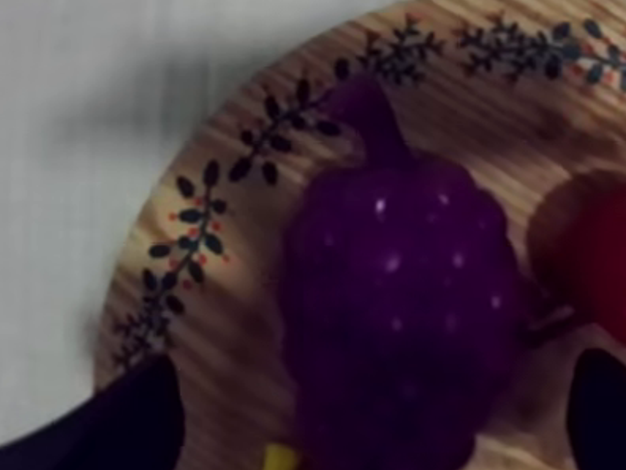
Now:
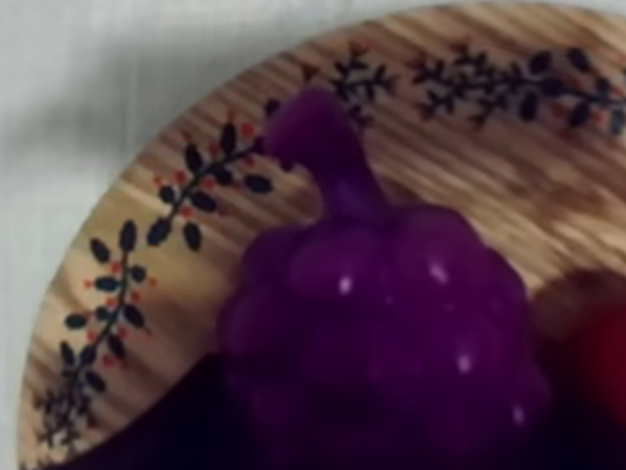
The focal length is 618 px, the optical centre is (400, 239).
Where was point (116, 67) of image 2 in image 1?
[200, 33]
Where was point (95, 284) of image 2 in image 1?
[179, 216]
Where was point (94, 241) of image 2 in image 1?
[180, 178]
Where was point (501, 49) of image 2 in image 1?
[529, 20]
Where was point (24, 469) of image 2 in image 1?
[97, 391]
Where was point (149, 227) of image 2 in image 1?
[231, 165]
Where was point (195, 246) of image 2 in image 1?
[271, 180]
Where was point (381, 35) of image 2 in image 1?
[431, 8]
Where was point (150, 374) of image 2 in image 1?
[227, 296]
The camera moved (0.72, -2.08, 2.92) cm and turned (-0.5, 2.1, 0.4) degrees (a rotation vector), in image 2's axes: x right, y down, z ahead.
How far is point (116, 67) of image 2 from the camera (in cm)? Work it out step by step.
In image 1: (200, 33)
Lens distortion: too large to triangulate
Depth by eye ≈ 15.9 cm
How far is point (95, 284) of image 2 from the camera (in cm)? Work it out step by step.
In image 1: (179, 216)
Lens distortion: too large to triangulate
Depth by eye ≈ 15.5 cm
